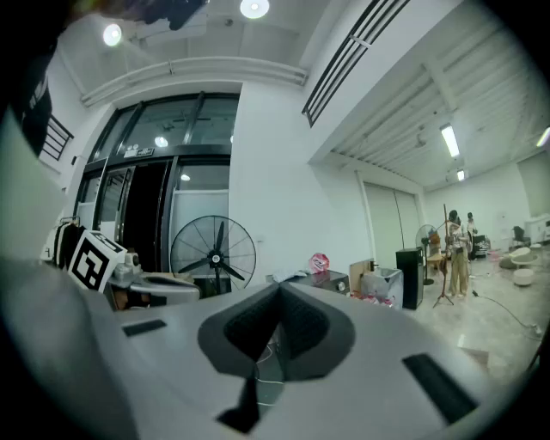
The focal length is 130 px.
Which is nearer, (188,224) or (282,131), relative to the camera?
(188,224)

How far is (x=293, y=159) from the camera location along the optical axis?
1944 millimetres

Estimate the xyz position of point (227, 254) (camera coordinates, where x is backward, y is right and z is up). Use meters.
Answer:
(-1.261, -0.538, -0.371)

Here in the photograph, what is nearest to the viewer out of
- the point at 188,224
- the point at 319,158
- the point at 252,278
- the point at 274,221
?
the point at 188,224

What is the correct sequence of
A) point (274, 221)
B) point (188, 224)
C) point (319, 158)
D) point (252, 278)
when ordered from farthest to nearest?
point (319, 158) > point (274, 221) > point (252, 278) > point (188, 224)

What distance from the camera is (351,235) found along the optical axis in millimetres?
1995

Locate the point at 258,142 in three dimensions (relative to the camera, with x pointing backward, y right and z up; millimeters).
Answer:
(-1831, -329, 1193)

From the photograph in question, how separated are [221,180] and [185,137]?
1.269m

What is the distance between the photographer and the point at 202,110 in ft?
6.999

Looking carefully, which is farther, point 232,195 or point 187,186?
point 187,186

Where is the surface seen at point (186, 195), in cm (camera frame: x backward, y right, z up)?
(-171.4, -142.3, 35.8)

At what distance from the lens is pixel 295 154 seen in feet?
6.489

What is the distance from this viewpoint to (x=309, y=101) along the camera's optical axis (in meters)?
2.010

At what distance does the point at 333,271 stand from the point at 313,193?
3.917 feet

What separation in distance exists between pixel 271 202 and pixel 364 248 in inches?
71.46

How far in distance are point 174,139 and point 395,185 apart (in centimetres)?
548.9

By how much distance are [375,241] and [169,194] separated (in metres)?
3.759

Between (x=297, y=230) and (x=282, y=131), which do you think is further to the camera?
(x=282, y=131)

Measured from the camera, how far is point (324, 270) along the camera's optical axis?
3.883 feet

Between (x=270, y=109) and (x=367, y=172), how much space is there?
239.9 cm

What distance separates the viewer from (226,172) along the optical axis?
201.5cm

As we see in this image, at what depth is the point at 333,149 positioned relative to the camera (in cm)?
206.5

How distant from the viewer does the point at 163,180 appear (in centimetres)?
155.4
